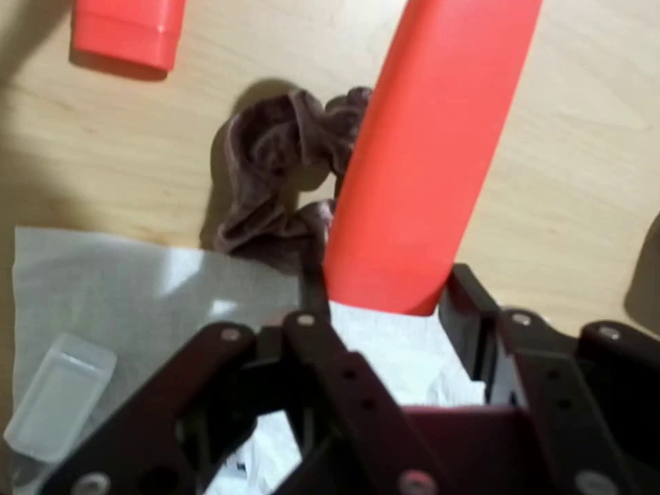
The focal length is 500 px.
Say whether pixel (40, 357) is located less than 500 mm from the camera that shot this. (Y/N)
Y

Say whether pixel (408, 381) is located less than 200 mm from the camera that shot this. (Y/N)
N

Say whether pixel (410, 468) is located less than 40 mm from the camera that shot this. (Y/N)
N

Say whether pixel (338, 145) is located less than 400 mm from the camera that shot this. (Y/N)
Y

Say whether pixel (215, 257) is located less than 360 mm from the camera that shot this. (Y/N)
Y

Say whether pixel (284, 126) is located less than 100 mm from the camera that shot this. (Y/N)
N

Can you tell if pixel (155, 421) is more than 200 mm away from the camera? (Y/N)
N

